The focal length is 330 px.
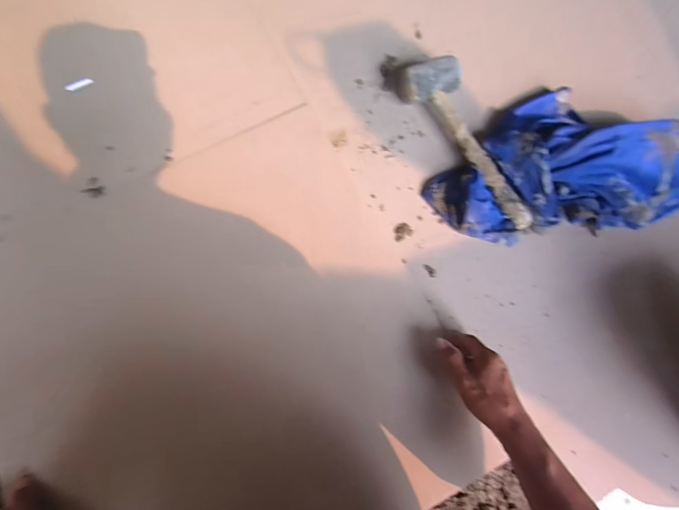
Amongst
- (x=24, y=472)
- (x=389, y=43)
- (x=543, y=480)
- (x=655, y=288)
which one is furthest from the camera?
(x=389, y=43)

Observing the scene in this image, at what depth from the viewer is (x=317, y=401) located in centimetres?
48.3

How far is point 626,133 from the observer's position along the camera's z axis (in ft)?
1.487

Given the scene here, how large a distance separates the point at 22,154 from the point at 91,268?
0.801 ft

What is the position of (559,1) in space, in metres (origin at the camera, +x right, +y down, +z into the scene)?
(0.425, -0.491, 0.630)

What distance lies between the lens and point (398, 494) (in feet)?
1.366

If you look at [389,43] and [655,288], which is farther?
[389,43]

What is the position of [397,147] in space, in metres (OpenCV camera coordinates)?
(0.096, -0.177, 0.537)

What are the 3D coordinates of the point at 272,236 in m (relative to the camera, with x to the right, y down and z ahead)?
(-0.100, -0.027, 0.490)

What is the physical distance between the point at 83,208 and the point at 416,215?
516 mm

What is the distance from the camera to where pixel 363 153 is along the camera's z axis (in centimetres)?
53.2

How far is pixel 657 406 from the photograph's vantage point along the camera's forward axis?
1.402 ft

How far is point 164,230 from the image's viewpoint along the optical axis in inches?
18.84

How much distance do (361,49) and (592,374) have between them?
2.044 feet

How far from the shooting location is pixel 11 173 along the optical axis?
1.700 ft

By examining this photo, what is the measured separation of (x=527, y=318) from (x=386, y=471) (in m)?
0.290

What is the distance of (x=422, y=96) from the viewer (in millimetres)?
521

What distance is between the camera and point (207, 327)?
477mm

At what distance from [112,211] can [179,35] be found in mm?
340

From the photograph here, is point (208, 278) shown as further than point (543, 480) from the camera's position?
Yes

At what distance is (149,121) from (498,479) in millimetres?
749

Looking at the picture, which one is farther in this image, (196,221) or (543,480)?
(196,221)

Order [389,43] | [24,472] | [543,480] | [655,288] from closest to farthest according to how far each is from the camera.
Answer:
[543,480]
[24,472]
[655,288]
[389,43]
